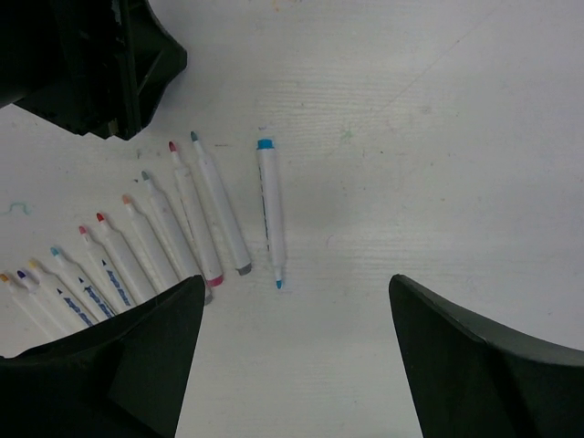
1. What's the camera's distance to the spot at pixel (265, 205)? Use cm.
27.0
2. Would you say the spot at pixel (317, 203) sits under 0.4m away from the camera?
yes
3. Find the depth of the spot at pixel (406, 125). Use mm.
259
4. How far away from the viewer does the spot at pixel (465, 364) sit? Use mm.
87
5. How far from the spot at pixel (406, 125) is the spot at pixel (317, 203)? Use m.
0.086
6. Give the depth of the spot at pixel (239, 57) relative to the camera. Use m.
0.255
